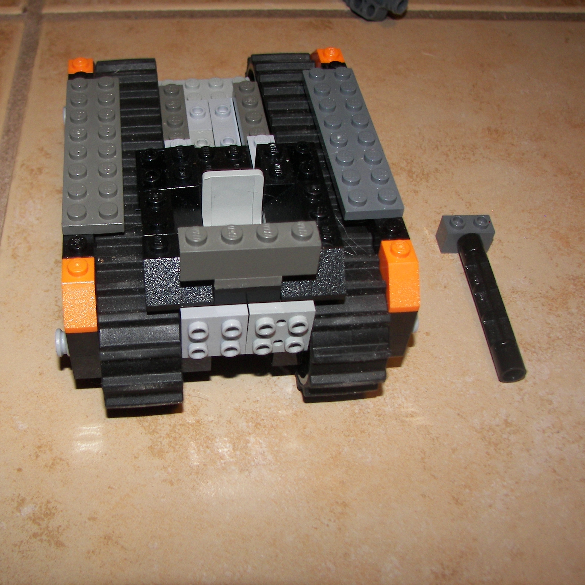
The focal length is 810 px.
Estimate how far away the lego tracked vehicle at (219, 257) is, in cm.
24.3
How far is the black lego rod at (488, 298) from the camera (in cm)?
25.1
